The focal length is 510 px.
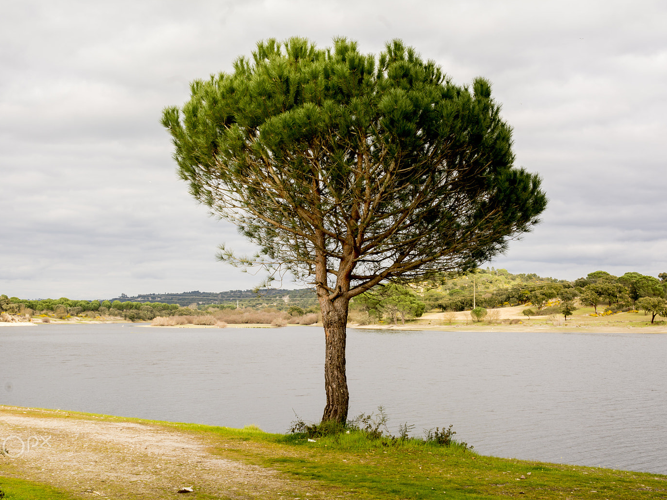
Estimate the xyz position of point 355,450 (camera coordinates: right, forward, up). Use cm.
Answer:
(50, 1197, -472)

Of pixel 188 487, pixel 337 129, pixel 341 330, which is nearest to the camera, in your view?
pixel 188 487

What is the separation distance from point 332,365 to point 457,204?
5.34 metres

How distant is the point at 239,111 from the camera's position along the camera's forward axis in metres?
12.2

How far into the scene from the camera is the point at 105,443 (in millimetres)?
11673

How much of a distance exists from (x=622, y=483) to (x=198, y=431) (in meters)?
10.6

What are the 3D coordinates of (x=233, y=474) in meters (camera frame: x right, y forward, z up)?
(-1.84, 9.28, -4.12)

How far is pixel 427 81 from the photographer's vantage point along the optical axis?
477 inches

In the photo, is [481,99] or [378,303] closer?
[481,99]

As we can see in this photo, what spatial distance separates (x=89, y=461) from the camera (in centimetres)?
961

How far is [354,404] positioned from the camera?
26.2 meters

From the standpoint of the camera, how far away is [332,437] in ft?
41.4

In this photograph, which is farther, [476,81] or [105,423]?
[105,423]

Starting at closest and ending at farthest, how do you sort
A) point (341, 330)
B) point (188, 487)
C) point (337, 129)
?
point (188, 487)
point (337, 129)
point (341, 330)

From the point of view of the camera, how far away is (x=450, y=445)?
13254 millimetres

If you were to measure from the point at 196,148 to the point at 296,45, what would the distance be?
364 centimetres

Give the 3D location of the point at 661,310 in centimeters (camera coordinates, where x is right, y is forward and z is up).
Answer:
(5078, 8035, -942)

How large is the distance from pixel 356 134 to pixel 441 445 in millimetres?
8181

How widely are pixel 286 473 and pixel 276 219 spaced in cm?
646

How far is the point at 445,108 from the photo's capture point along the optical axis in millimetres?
10819

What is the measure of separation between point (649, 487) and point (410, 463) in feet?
14.6

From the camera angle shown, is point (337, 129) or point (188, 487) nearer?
point (188, 487)

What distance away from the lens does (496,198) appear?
1211 centimetres
